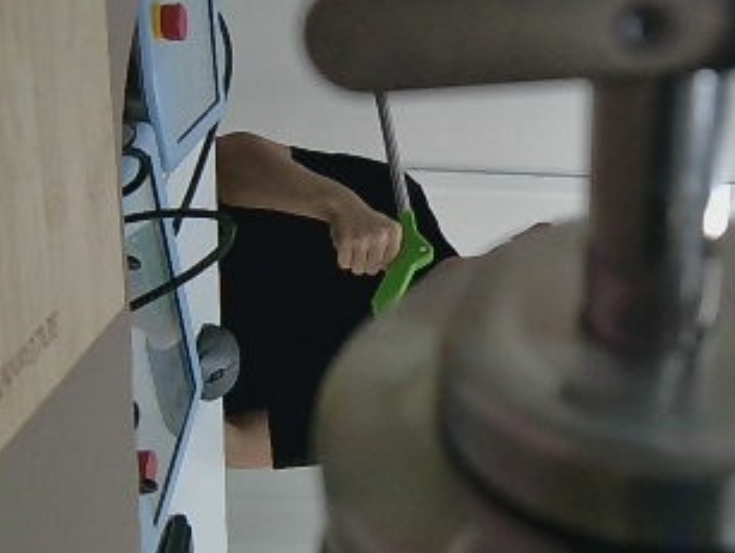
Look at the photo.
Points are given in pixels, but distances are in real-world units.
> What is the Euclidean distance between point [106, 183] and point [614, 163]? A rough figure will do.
386 mm
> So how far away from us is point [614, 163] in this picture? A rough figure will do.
126 mm
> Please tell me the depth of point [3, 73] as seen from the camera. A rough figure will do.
375 mm
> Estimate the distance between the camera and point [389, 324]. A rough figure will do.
162 mm
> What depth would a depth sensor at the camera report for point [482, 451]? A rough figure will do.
131 mm
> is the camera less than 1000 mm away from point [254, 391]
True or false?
false
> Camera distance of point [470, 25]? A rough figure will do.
124 mm
